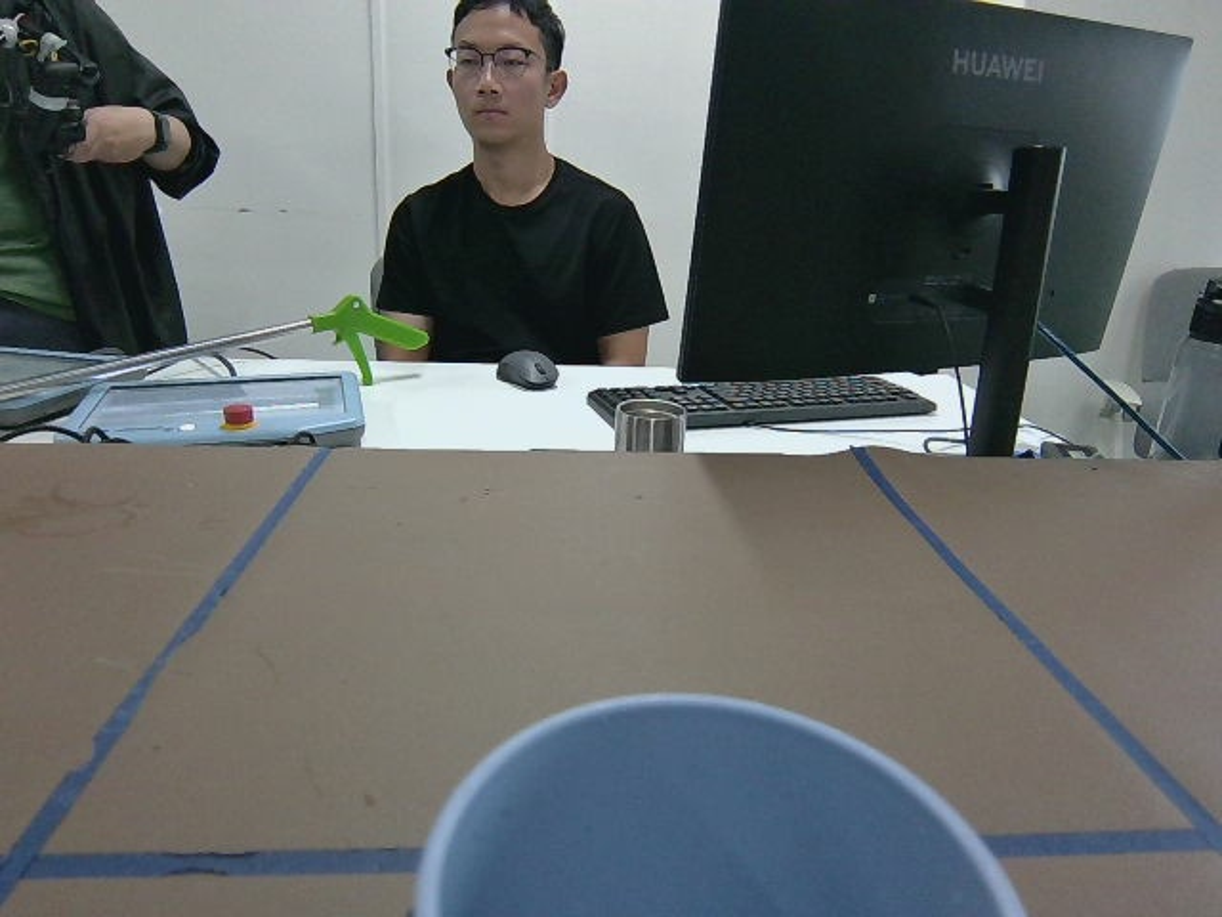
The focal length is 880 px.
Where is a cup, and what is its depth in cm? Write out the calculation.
Pixel: (652, 425)
Edge pixels: (613, 426), (684, 426)
Size in the image = 684 - 613 = 71 px
Real size ≈ 5.6 cm
Distance = focal length * real size / size in the image = 880 * 5.6 / 71 = 69.4 cm
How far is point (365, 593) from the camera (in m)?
0.448
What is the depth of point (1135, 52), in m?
0.782
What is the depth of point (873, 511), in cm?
58.0
